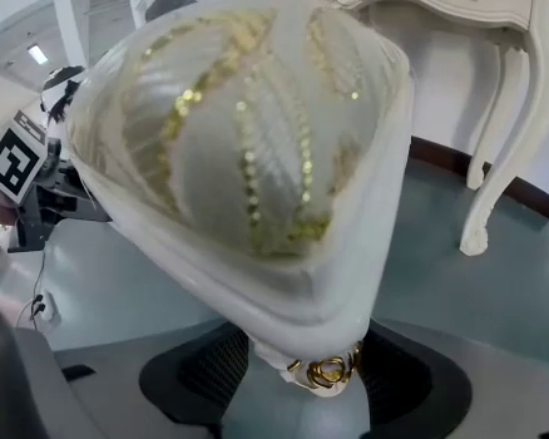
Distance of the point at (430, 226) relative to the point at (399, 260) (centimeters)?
17.6 cm
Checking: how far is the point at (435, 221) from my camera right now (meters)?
0.466 m
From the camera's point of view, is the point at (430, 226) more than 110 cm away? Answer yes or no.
no
